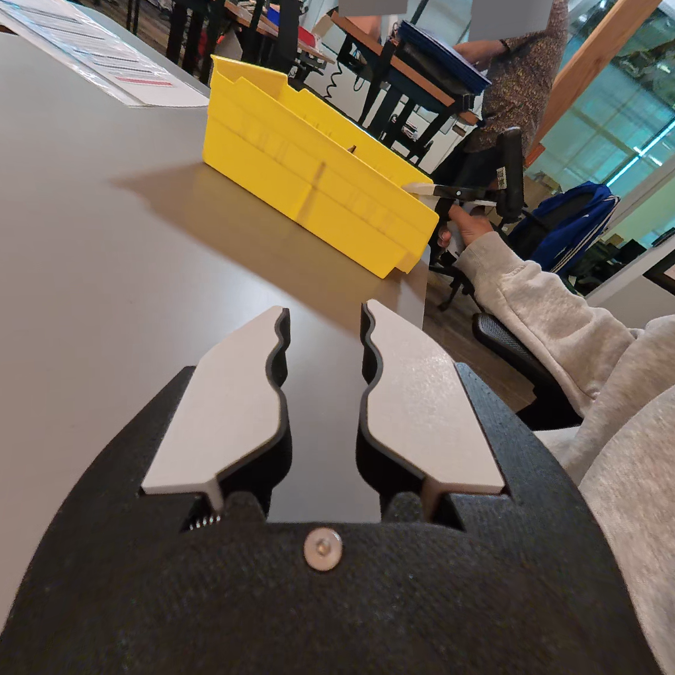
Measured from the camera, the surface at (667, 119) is 408 centimeters away.
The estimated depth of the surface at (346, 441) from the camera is 22 centimeters.
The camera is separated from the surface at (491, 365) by 221 centimeters.
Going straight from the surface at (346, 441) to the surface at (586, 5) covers 543 centimeters.
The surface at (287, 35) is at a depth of 278 centimeters.
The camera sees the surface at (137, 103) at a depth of 39 centimeters.
